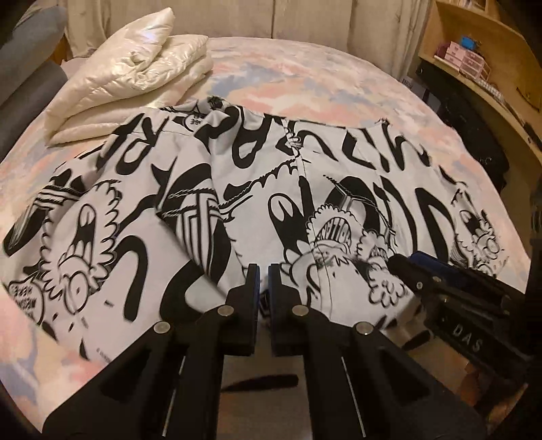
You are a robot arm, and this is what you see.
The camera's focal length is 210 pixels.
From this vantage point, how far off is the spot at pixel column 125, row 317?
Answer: 10.1 centimetres
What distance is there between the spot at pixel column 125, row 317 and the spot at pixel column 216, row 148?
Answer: 17.9 centimetres
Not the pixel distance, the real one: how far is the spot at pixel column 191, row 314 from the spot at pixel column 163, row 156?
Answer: 16.3 centimetres
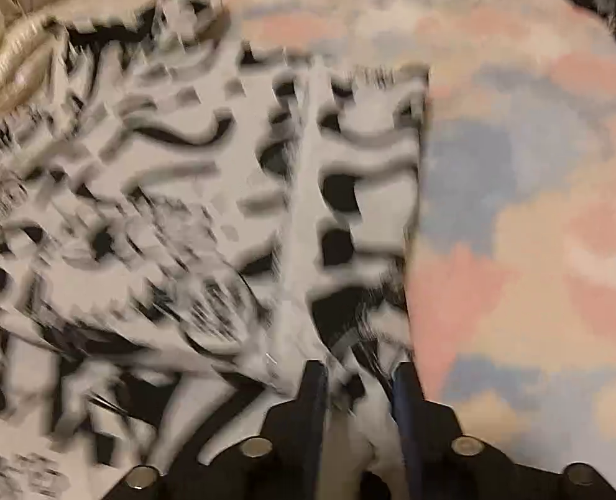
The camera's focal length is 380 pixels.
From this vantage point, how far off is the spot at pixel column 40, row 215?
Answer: 25.6 centimetres
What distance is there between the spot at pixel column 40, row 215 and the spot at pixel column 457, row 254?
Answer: 30.9 centimetres
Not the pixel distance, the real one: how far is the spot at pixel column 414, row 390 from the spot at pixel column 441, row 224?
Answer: 14.8 centimetres
